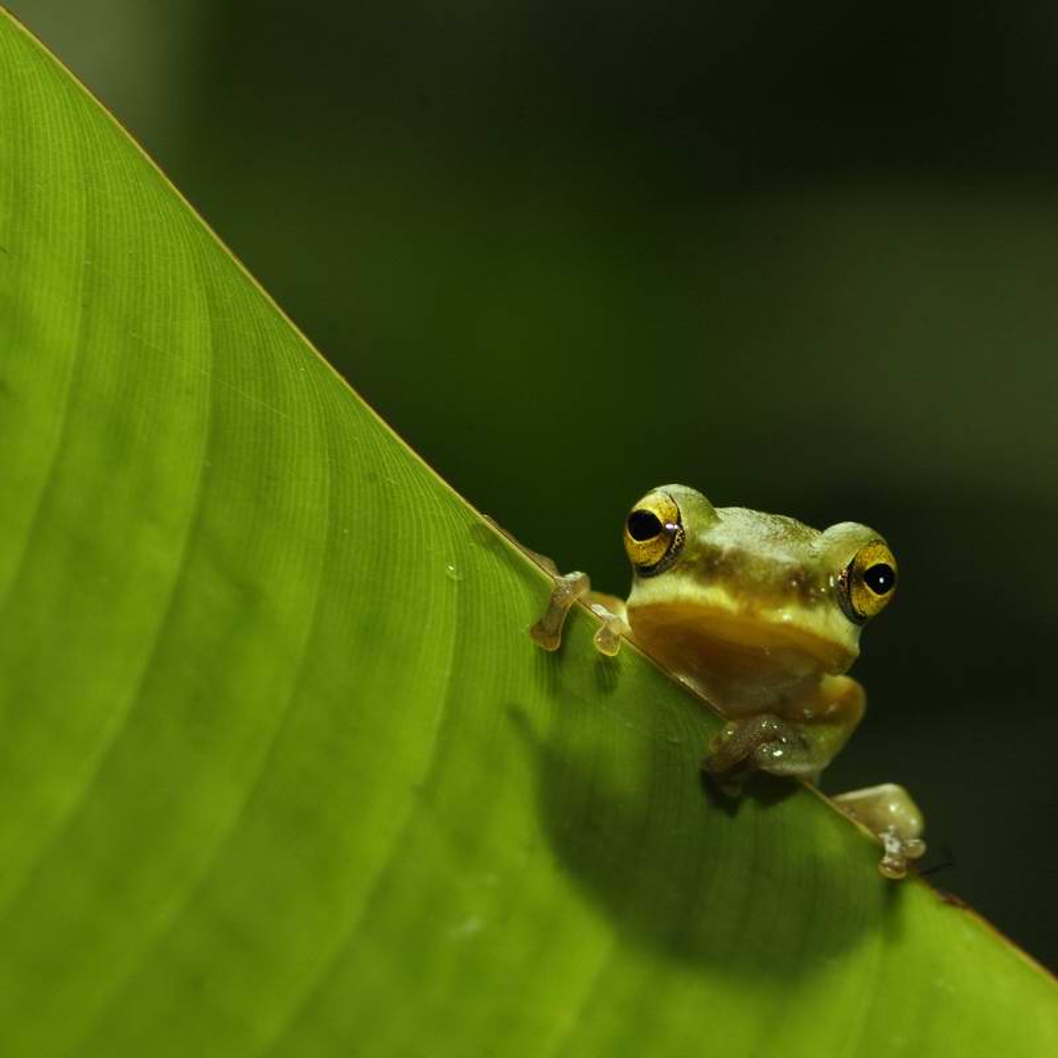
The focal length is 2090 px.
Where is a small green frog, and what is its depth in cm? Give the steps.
Pixel: (755, 639)
Opposite edges: (634, 507), (925, 851)
Span in the image = √((925 − 634)² + (851 − 507)²) = 451 px
True span ≈ 2.4 cm
Depth = focal length × true span ÷ span in the image = 2090 × 2.4 ÷ 451 = 11.1 cm
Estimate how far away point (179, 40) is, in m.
0.162
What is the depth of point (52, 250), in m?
0.078
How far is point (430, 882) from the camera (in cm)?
8.2
